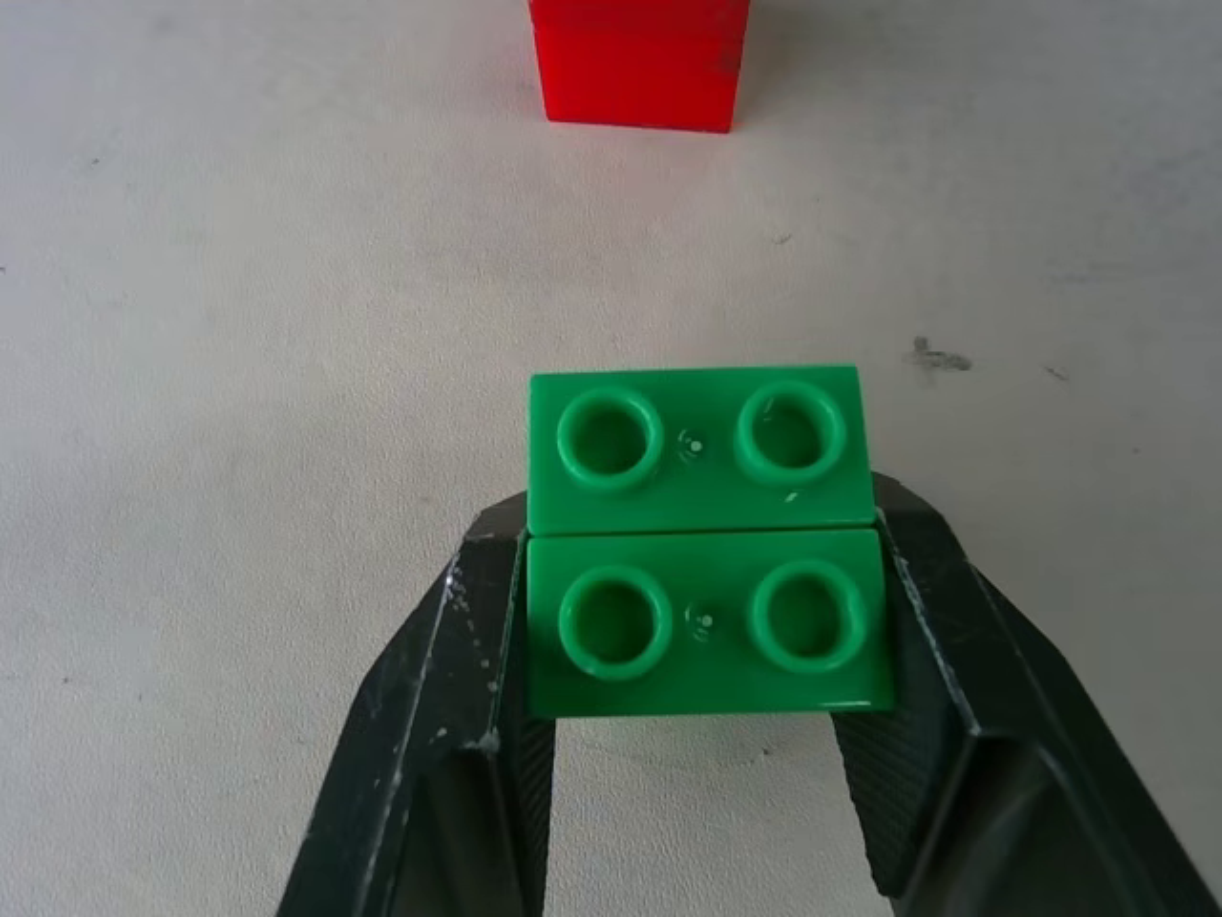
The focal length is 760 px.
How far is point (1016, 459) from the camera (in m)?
0.10
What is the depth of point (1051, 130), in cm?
12.2
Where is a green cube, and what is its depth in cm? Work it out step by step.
Location: (659, 449)
Edges: (530, 454), (865, 445)
Span in pixels = √((865 - 530)² + (454 - 445)²) = 335 px
Actual span ≈ 3.4 cm
Depth = focal length · actual span / span in pixels = 760 · 3.4 / 335 = 7.7 cm
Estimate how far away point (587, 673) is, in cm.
7.2
